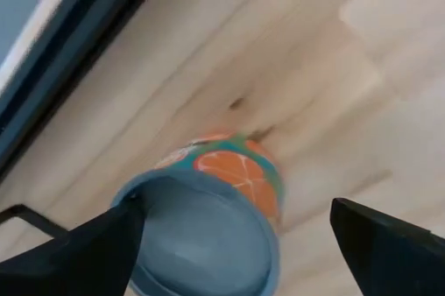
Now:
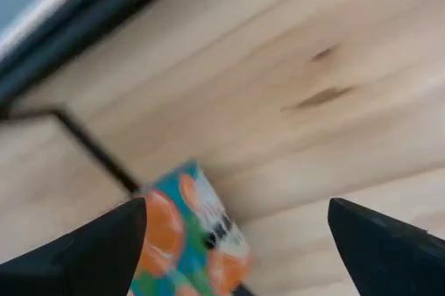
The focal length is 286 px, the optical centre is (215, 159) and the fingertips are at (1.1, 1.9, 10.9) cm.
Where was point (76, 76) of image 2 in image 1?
[24, 175]
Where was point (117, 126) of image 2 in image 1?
[74, 210]
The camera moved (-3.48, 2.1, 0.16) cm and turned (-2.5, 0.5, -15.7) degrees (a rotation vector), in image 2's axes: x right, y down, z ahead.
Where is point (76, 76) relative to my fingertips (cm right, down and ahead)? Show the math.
In image 1: (24, 175)
Lens distortion: small
Without the rotation = (24, 175) rotated by (2.5, -0.5, 15.7) degrees = (24, 110)
Shift in x = 24 − 76 = -52 px
Pixels from centre = 24 − 215 = -191 px
Depth = (focal length × move right − pixels from centre × move ahead) / shift = (286 × (-3.48) − (-191) × 0.16) / (-52) = (-995.28 − (-30.56)) / (-52) = -964.72 / (-52) = 18.6 cm
Right of the camera = (x − centre x) × depth / focal length = (76 − 215) × 18.6 / 286 = -9.0 cm
Down from the camera = (y − centre y) × depth / focal length = (76 − 159) × 18.6 / 286 = -5.4 cm
Offset = (right, down, depth) − fingertips = (-9.0, -5.4, 18.6) − (1.1, 1.9, 10.9) = (-10.1, -7.3, 7.7) cm
Is that point where the fingertips would close? no
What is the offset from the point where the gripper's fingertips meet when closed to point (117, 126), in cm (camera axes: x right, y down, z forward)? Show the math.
In image 1: (74, 210)
Lens distortion: small
Without the rotation = (74, 210) rotated by (2.5, -0.5, 15.7) degrees = (65, 157)
Shift in x = 65 − 117 = -52 px
Pixels from centre = 65 − 215 = -150 px
Depth = (focal length × move right − pixels from centre × move ahead) / shift = (286 × (-3.48) − (-150) × 0.16) / (-52) = (-995.28 − (-24)) / (-52) = -971.28 / (-52) = 18.7 cm
Right of the camera = (x − centre x) × depth / focal length = (117 − 215) × 18.7 / 286 = -6.4 cm
Down from the camera = (y − centre y) × depth / focal length = (126 − 159) × 18.7 / 286 = -2.2 cm
Offset = (right, down, depth) − fingertips = (-6.4, -2.2, 18.7) − (1.1, 1.9, 10.9) = (-7.5, -4.1, 7.8) cm
Is that point where the fingertips would close? no
